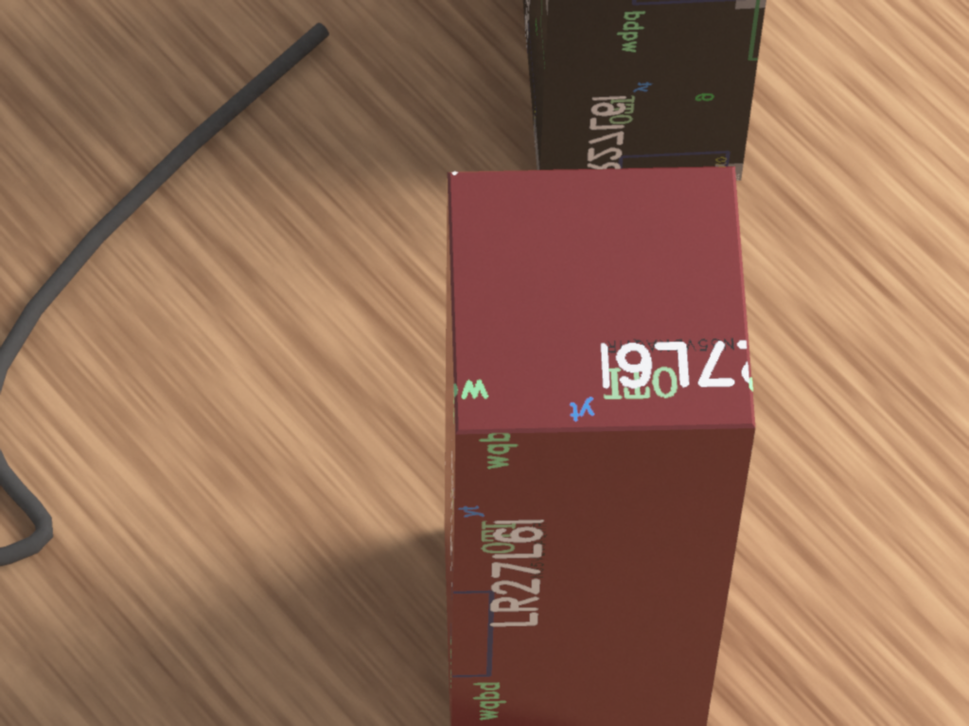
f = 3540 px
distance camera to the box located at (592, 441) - 83 centimetres
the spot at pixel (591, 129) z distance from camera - 106 centimetres
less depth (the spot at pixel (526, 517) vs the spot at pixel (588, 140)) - the spot at pixel (526, 517)
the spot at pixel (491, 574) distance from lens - 89 centimetres
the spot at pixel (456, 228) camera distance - 85 centimetres
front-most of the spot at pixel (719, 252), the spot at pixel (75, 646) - the spot at pixel (719, 252)
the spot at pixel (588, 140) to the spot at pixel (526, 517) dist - 22 centimetres
